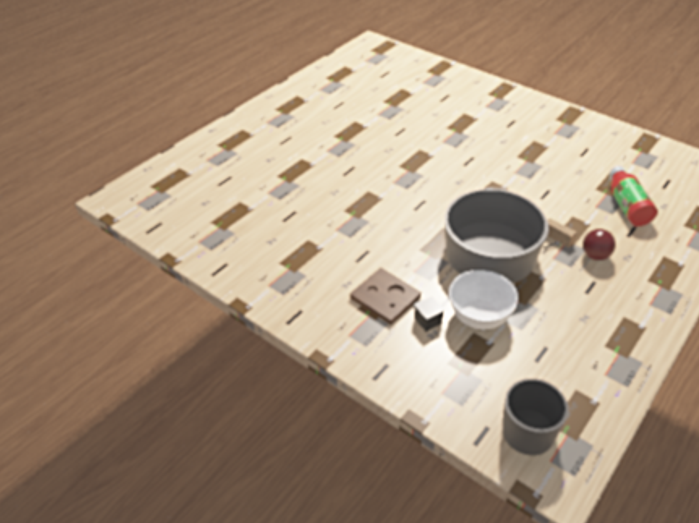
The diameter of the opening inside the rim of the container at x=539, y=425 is 7.6 centimeters.
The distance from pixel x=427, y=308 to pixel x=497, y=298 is 12.3 centimeters.
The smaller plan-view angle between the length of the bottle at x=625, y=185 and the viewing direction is 4°.
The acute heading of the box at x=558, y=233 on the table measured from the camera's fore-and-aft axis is 42°.
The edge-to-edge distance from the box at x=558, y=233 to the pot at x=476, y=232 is 2.8 centimeters.
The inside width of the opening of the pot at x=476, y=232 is 16.4 centimeters.
